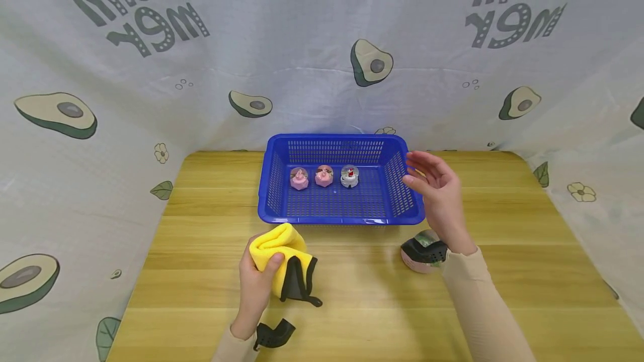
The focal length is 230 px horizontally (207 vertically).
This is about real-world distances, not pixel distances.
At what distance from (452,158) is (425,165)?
37.7 centimetres

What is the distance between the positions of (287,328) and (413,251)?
0.772 ft

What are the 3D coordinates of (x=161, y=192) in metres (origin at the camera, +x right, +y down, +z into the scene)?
(-0.378, 0.033, 0.589)

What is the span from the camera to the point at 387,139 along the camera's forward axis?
598 mm

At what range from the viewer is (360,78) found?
470mm

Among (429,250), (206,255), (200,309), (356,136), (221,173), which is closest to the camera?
(429,250)

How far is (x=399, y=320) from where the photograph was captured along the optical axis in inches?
18.22

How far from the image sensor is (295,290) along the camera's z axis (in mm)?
374

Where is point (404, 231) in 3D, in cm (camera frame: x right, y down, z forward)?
(22.1, 13.4, 56.3)

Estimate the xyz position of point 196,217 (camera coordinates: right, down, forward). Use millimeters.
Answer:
(-288, 101, 582)

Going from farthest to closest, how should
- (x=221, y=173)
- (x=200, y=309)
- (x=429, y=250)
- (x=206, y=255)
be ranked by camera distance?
(x=221, y=173)
(x=206, y=255)
(x=200, y=309)
(x=429, y=250)

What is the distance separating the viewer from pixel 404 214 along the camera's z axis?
0.525 metres

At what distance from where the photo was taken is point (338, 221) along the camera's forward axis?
22.71 inches

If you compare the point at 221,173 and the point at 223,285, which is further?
the point at 221,173

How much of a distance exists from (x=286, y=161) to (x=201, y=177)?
0.782ft

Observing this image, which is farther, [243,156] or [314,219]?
[243,156]

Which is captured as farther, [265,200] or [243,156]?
[243,156]

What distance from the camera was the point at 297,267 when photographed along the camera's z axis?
13.49 inches

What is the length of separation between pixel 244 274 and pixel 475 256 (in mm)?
328

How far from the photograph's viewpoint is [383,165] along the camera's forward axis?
643mm

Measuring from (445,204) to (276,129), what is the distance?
44.6 cm

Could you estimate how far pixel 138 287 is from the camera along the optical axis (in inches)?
19.35

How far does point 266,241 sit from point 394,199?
36.1 centimetres
